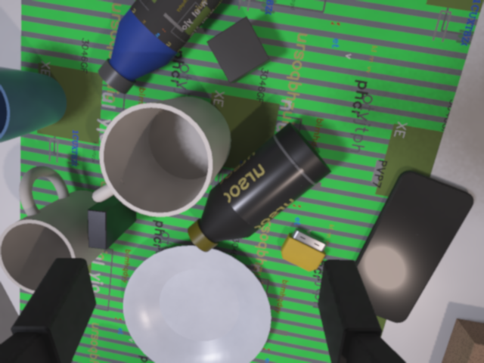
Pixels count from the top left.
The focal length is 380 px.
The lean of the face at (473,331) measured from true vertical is 0 deg.
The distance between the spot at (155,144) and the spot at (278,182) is 0.13 m.
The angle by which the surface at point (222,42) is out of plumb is 90 deg.
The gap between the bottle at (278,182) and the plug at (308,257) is 0.03 m.
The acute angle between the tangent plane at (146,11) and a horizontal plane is 15 deg.
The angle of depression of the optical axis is 74 deg.
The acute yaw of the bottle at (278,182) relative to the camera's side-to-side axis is 42 deg.
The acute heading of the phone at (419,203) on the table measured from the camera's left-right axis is 70 deg.
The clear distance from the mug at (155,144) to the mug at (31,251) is 0.03 m.
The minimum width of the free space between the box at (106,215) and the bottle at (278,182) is 0.06 m.
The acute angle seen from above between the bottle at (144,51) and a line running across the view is 46 deg.
